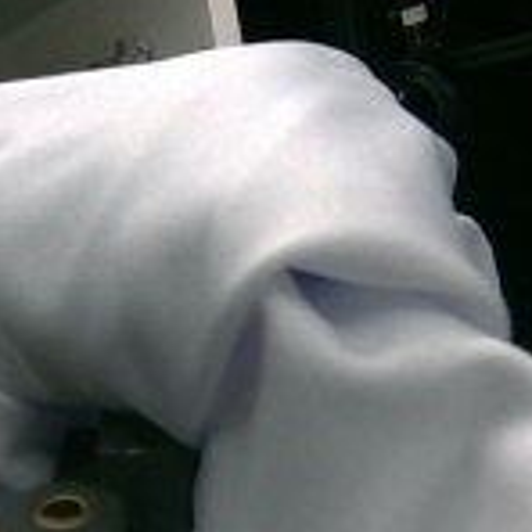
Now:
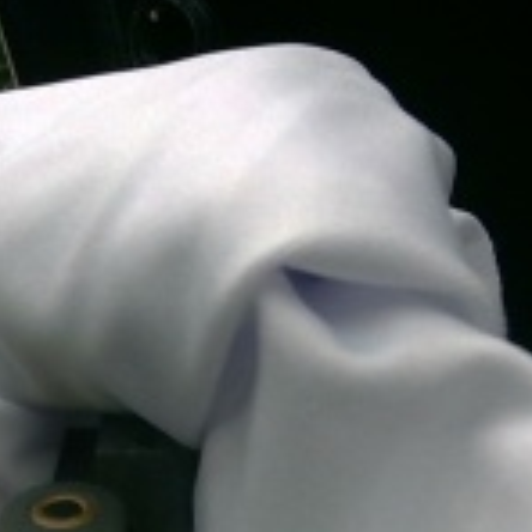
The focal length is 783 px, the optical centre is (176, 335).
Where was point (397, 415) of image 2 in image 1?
moved
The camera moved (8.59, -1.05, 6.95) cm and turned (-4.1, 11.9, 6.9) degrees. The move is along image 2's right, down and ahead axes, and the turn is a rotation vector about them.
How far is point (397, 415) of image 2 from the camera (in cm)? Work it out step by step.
Same point in image 1: it moved, so can't triangulate
Estimated depth ≈ 6.9 cm
